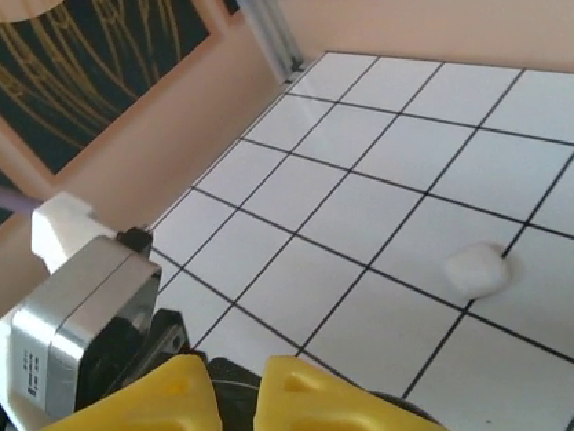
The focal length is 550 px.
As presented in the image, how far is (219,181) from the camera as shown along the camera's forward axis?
2.352 feet

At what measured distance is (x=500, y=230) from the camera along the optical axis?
1.634 feet

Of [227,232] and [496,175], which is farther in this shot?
[227,232]

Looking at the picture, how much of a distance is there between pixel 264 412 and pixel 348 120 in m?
0.642

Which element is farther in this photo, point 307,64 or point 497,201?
point 307,64

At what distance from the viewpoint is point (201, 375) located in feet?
0.273

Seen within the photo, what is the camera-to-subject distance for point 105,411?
0.071 m

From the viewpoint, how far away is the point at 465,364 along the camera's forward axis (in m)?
0.431

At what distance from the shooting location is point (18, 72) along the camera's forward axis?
0.615m

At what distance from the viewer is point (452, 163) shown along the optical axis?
22.63 inches

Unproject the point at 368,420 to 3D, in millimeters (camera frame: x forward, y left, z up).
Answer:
(72, -10, -26)

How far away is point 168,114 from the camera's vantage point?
77.1cm

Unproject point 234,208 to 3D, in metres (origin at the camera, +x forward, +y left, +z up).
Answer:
(0.667, 0.065, 0.009)

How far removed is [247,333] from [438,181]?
244mm

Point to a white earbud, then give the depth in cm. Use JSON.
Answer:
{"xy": [475, 269], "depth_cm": 46.5}

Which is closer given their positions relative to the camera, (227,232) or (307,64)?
(227,232)

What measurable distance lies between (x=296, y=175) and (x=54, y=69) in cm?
33.0

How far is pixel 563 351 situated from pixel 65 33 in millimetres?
615
